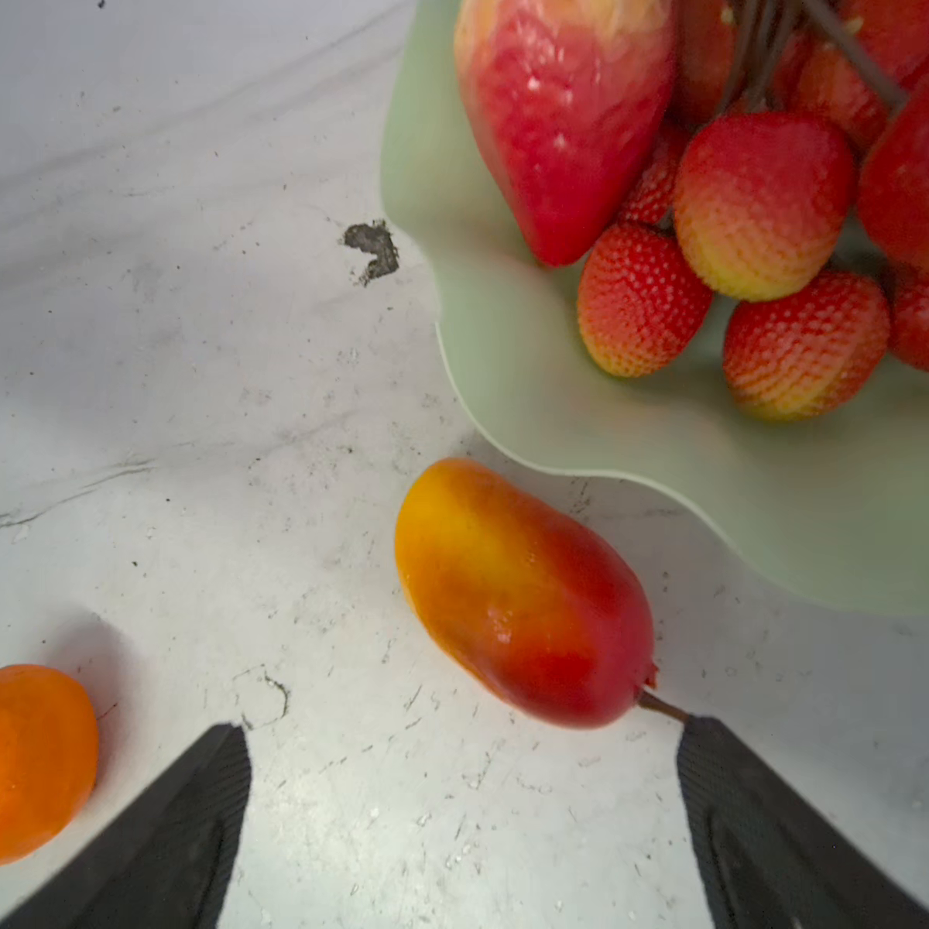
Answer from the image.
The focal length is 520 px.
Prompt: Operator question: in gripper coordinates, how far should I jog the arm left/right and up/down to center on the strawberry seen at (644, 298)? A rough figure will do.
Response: 5 centimetres right and 6 centimetres up.

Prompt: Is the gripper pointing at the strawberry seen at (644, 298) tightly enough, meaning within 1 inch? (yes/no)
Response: No.

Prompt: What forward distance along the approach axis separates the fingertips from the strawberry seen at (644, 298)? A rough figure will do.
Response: 8 centimetres.

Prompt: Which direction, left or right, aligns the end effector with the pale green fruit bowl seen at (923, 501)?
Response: Right.

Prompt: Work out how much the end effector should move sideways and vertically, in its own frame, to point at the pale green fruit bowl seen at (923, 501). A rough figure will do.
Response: 10 centimetres right and 3 centimetres up.

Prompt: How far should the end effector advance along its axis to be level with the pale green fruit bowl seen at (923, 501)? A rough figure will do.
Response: 3 centimetres.

